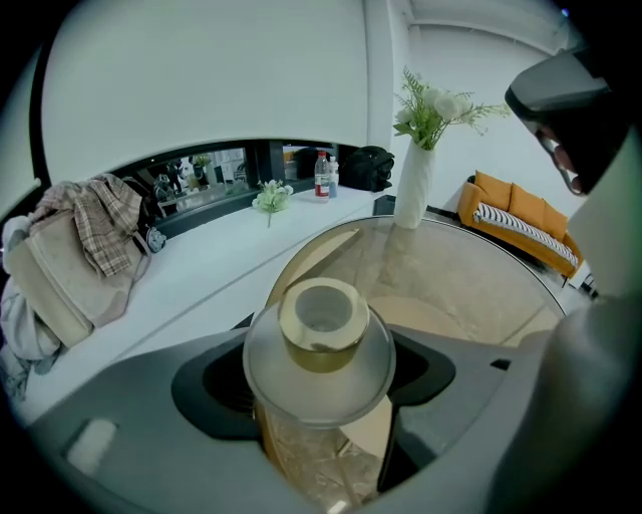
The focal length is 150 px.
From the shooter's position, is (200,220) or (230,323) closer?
(230,323)

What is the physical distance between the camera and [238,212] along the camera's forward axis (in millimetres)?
616

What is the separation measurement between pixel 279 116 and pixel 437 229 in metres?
0.725

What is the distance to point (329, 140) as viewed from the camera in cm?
76.7

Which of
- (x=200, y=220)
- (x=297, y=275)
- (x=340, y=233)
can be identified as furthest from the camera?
(x=200, y=220)

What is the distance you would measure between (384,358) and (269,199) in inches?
25.05

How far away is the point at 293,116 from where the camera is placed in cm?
54.3

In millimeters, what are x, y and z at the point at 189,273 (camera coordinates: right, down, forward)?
(-329, 48, 313)

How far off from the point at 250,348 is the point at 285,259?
50.5cm

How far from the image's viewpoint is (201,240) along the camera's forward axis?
430 millimetres

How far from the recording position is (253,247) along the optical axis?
439 millimetres

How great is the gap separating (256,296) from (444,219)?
2.288m

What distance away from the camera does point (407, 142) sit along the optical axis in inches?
50.70

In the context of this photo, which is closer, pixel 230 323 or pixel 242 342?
pixel 242 342

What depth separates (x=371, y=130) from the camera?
1032 millimetres

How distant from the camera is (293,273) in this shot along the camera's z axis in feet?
0.790

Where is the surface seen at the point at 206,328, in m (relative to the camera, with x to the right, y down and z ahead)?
(-0.357, 0.235, 0.385)

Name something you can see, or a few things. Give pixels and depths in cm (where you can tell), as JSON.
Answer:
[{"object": "clear domed lid", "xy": [267, 366]}, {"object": "tan cylindrical knob", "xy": [322, 322]}, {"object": "container", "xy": [320, 345], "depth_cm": 6.3}, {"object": "white vase", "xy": [412, 185], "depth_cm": 27.8}, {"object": "long white counter", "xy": [201, 270], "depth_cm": 33.3}]
